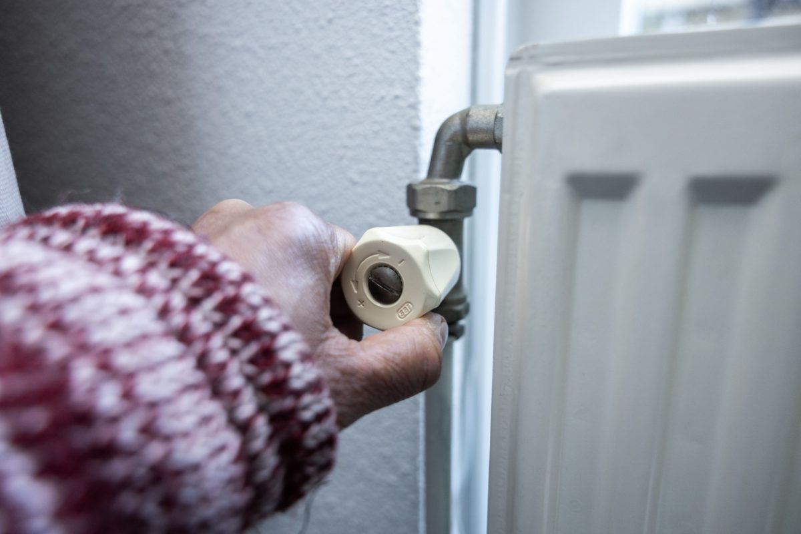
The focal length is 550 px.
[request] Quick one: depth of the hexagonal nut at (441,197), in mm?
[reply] 254
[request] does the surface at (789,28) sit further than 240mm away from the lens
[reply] nope
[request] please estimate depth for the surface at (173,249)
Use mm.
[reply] 166
